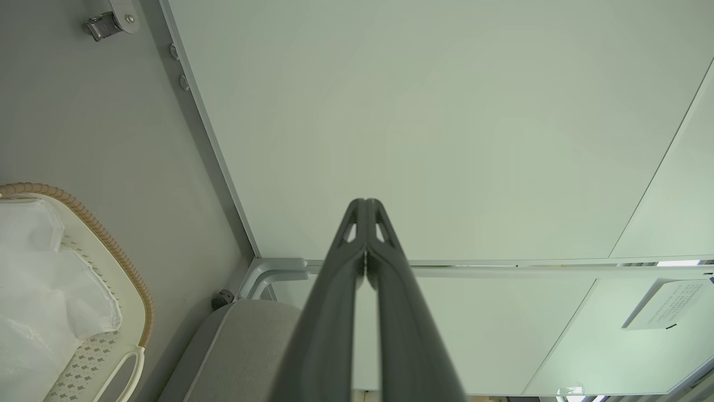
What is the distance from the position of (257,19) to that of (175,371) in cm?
76.9

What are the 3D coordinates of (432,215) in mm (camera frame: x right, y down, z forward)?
(216, 69, 783)

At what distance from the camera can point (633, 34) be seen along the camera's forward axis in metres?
0.481

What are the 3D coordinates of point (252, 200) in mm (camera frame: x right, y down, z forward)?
(-307, 26, 794)

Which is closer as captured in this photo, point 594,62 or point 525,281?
point 594,62

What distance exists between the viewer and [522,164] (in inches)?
25.90

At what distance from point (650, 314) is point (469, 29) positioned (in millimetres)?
1162

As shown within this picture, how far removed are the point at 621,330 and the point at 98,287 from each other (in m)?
1.538

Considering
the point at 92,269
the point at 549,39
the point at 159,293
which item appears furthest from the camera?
the point at 159,293

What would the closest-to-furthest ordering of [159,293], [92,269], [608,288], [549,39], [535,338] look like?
[92,269] → [549,39] → [159,293] → [608,288] → [535,338]

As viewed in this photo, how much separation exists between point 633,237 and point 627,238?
1.8cm

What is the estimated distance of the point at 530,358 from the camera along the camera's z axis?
3.704 feet

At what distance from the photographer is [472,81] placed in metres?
0.565

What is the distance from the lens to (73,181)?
16.69 inches

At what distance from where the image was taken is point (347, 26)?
531 mm

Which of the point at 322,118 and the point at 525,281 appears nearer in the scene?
the point at 322,118

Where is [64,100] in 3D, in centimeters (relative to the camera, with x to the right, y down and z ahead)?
(-47.1, -14.7, 40.9)

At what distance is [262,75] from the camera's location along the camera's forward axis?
59.4 centimetres

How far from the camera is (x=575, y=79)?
0.536 meters

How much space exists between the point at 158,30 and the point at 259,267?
711 mm

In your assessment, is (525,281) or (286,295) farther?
(286,295)

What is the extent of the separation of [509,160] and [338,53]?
0.467 m

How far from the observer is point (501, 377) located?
4.079 feet
